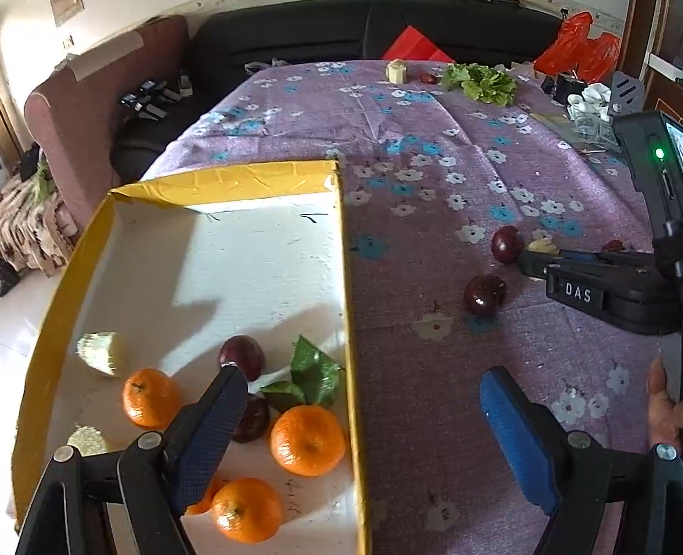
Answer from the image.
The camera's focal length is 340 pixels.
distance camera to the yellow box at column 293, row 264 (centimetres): 25.4
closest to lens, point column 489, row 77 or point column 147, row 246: point column 147, row 246
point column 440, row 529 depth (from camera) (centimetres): 13.5
